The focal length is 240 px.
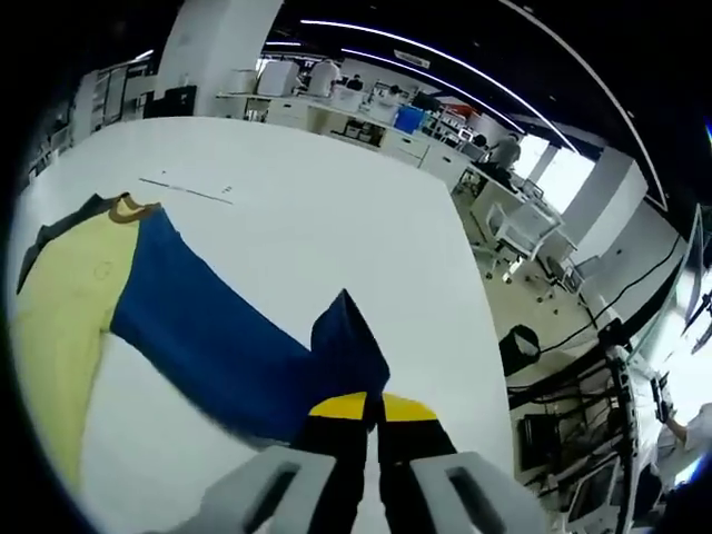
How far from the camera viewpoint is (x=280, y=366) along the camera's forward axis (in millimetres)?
181

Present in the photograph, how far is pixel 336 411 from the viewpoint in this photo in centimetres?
8.6

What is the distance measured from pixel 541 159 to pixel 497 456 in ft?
19.409

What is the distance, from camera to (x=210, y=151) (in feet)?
1.372

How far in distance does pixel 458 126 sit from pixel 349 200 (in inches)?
214.88

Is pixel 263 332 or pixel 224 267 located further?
pixel 224 267

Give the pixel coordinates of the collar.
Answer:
[128, 208]

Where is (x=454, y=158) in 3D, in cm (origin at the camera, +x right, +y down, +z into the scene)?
(78.6, -117.2, 183.1)

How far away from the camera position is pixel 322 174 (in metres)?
0.483

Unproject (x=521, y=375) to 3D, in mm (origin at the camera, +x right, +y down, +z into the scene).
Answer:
(1130, 669, 1384)

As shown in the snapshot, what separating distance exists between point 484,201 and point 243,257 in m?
3.320

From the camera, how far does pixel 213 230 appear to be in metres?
0.260

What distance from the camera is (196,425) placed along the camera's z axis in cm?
12.1

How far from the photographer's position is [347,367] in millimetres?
124

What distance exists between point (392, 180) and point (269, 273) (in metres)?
0.479

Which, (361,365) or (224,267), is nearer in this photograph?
(361,365)

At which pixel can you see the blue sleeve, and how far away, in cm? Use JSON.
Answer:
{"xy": [211, 323], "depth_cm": 18.2}

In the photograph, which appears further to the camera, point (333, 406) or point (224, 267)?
point (224, 267)

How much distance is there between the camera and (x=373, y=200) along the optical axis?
1.526 ft
